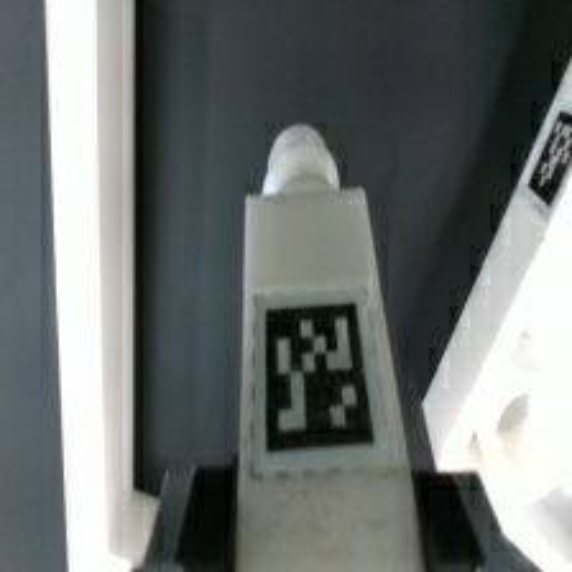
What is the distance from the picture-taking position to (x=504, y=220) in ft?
0.562

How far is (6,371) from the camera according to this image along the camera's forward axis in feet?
0.737

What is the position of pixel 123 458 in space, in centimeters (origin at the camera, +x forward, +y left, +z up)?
(21.2, 8.7, -5.2)

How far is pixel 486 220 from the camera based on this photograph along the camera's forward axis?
0.176 metres

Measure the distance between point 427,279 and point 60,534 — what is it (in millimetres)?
228

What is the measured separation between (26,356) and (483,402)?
8.98 inches

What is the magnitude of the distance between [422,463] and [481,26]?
0.116 meters

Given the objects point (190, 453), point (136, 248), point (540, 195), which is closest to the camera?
point (540, 195)

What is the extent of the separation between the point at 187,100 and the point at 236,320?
0.206ft

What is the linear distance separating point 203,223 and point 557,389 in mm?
169

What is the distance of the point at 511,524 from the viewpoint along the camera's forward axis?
170 millimetres

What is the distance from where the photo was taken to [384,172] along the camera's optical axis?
0.177 metres

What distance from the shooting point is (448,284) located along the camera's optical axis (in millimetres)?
184

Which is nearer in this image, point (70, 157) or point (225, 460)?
point (70, 157)

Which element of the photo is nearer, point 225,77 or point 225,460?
point 225,77

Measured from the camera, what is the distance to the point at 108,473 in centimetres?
19.7

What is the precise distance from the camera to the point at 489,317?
16.1 cm

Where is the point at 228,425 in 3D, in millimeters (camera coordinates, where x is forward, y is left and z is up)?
(214, 33, -43)

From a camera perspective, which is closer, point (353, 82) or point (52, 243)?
point (353, 82)

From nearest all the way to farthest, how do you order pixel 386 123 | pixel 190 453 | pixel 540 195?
pixel 540 195 < pixel 386 123 < pixel 190 453

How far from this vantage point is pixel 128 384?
209 mm

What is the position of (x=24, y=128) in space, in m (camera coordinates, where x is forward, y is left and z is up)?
(0.195, 0.128, 0.041)
